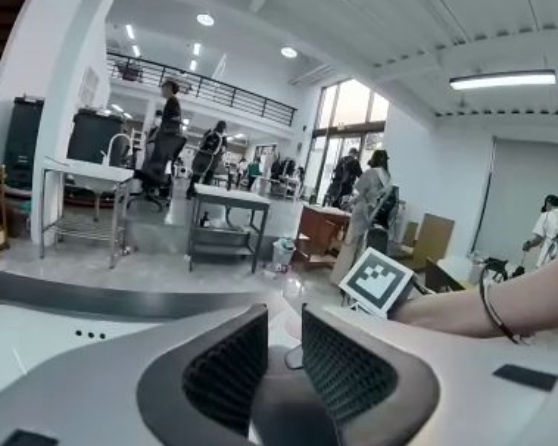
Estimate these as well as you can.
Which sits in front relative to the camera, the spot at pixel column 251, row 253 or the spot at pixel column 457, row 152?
spot at pixel column 251, row 253
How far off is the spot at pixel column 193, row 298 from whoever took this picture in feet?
1.5
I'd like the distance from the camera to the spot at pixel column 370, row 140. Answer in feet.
15.3
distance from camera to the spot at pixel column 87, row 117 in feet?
5.5
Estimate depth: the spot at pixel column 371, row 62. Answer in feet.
8.1
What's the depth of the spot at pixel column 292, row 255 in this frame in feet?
8.5
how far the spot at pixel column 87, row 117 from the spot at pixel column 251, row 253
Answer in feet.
7.4
